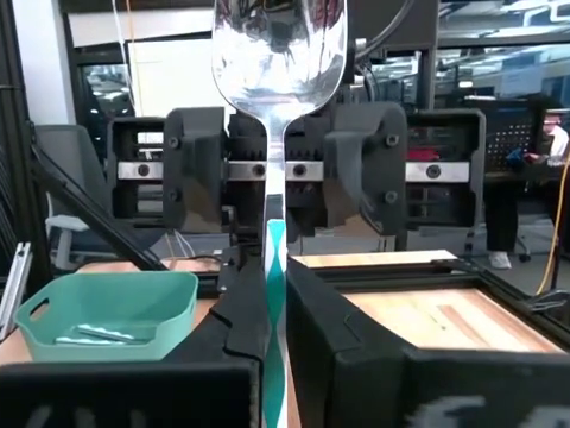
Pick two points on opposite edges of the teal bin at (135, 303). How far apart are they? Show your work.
True size ~ 21.2 cm
Edge pixels: (16, 316), (192, 316)
Apparent size = 192 - 16 = 176 px
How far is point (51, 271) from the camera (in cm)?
66.5
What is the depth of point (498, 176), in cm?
208.3
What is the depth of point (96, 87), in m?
3.46
